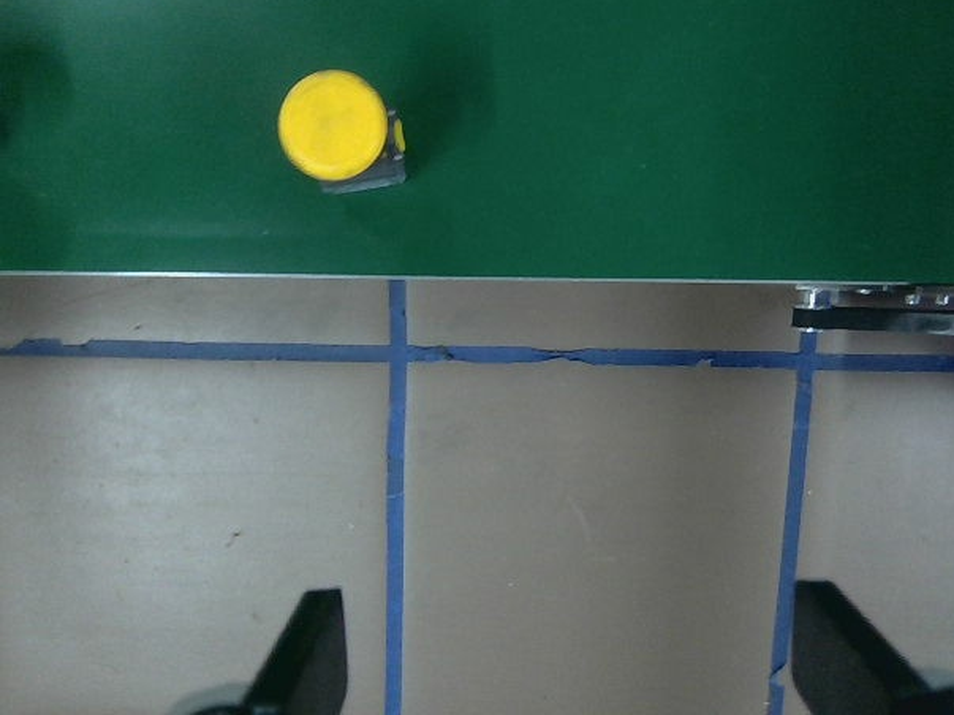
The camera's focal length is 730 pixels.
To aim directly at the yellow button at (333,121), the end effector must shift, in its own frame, up.
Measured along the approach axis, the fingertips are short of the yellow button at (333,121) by 4.9 inches.
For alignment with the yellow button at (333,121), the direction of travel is left.
